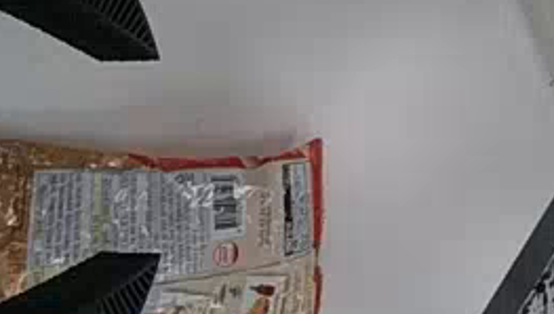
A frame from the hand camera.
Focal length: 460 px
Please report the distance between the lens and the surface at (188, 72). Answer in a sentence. The surface at (188, 72) has a depth from the camera of 29.9 centimetres.
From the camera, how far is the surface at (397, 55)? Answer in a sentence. The surface at (397, 55) is at a depth of 38.6 centimetres.
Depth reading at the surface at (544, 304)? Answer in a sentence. The estimated depth of the surface at (544, 304) from the camera is 225.7 centimetres.
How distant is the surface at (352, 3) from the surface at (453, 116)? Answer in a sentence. Taking depth into account, the surface at (453, 116) and the surface at (352, 3) are 16.6 centimetres apart.
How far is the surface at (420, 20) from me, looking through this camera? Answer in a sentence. The photo places the surface at (420, 20) at a depth of 39.2 centimetres.
